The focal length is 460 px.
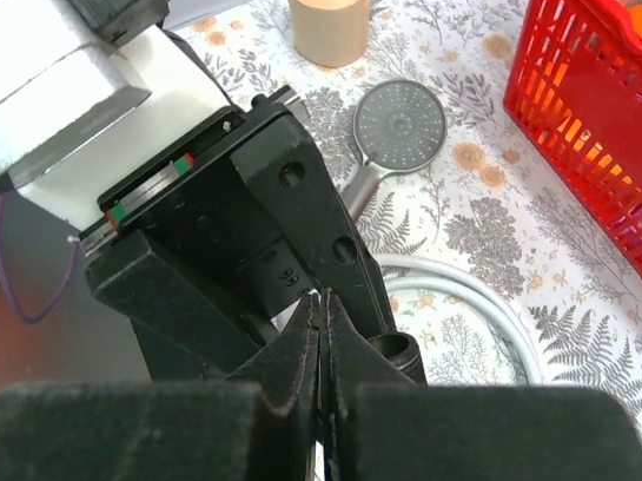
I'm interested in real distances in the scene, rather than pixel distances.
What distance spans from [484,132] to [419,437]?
0.631 m

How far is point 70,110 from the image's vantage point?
84 mm

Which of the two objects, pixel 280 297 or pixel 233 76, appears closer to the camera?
pixel 280 297

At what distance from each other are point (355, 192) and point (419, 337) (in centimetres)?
19.1

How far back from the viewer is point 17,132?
8.3 cm

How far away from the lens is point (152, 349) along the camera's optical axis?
1.790ft

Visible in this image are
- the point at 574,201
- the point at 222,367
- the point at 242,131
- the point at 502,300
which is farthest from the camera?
the point at 574,201

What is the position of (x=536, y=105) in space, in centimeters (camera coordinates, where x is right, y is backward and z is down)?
(25.2, -53.7, -15.8)

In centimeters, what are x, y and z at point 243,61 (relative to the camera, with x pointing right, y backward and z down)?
(-11.2, -66.9, -25.7)

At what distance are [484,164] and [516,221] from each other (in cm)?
8.4

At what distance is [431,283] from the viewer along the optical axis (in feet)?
1.763

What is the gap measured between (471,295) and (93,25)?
0.498 metres

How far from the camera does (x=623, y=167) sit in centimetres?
45.6

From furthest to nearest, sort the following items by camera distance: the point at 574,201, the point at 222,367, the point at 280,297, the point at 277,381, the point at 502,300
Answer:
the point at 574,201, the point at 502,300, the point at 280,297, the point at 222,367, the point at 277,381

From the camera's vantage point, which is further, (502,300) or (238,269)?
(502,300)

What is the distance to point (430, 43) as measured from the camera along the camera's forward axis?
65.8 cm

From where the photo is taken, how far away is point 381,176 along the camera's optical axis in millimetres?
580

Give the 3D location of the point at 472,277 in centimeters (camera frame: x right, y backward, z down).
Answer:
(17.8, -54.0, 4.4)

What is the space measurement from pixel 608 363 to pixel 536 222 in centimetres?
17.8

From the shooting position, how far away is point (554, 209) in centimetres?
56.6

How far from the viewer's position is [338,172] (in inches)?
23.69

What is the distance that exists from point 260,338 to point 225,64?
598 millimetres

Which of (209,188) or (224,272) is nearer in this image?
(209,188)
